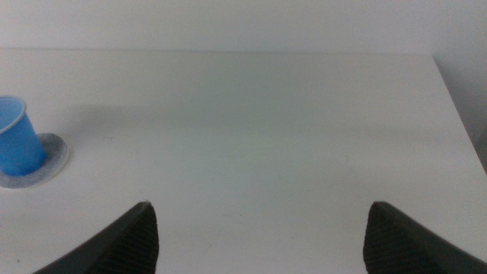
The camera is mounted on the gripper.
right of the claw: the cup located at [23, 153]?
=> no
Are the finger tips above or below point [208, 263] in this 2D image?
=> above
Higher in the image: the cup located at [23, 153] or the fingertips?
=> the cup located at [23, 153]
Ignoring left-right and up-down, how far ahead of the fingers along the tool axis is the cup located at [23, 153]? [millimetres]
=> 260
